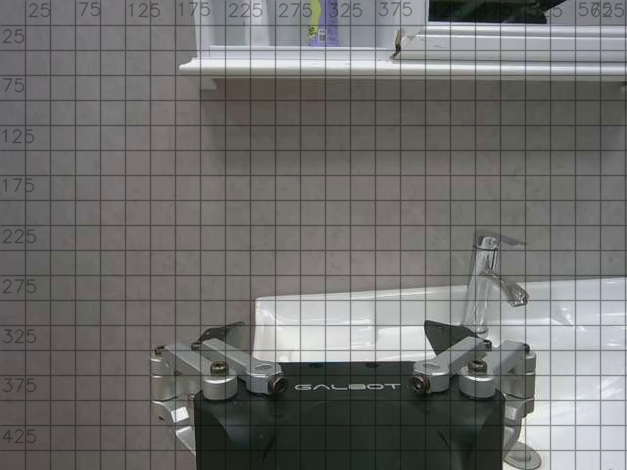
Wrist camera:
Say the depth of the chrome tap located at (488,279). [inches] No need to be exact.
Roughly 25 in.
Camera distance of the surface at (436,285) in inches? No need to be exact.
Roughly 29 in.
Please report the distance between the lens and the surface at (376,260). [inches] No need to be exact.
Roughly 28 in.
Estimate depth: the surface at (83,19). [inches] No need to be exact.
Roughly 23 in.
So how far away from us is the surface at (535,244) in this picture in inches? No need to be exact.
Roughly 30 in.
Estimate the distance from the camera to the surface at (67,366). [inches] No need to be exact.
Roughly 28 in.
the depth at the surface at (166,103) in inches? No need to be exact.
Roughly 25 in.
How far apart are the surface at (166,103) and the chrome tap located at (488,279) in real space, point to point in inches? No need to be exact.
Roughly 24 in.
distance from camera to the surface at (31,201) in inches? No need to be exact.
Roughly 25 in.
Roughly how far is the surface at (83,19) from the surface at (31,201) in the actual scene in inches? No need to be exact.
Roughly 12 in.
